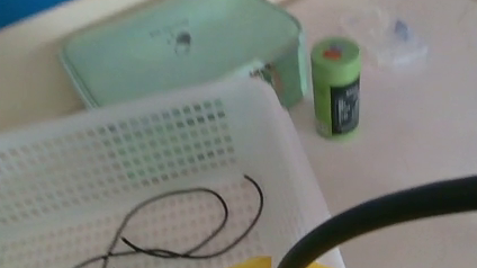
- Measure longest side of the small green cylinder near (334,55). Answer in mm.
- I'd guess 111 mm.
